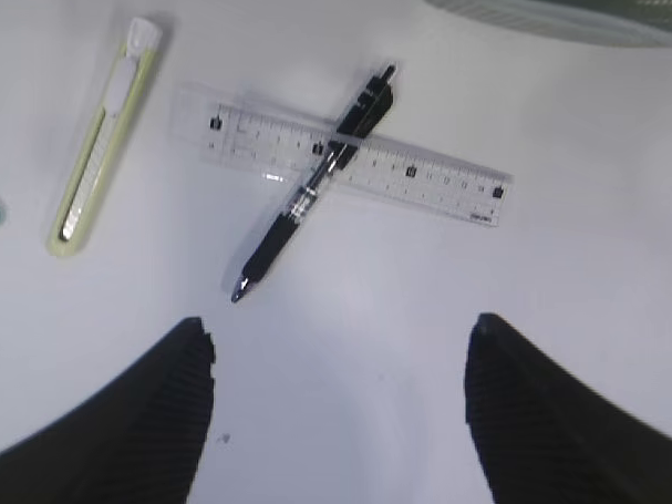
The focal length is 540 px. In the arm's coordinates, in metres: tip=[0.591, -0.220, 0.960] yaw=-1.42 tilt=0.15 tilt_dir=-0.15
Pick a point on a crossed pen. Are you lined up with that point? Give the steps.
Crossed pen: pixel (309, 188)
Spot straight below the gripper: (316, 180)
Offset right in the image ≈ -0.004 m
Offset up in the image ≈ -0.004 m
Image right, in the arm's axes = (cos(yaw), sin(yaw)) = (cos(-1.42), sin(-1.42)) = (0.150, -0.989)
Image up, in the arm's axes = (-sin(yaw), cos(yaw)) = (0.989, 0.150)
Move = offset right · image right + offset up · image up = -0.004 · (0.150, -0.989) + (-0.004) · (0.989, 0.150) = (-0.005, 0.003) m
Target = tip + move = (0.591, -0.220) + (-0.005, 0.003) = (0.586, -0.217) m
Length of the move = √((-0.005)² + 0.003²) = 0.006 m
Lined up (within 0.02 m)? 0.006 < 0.02, so yes
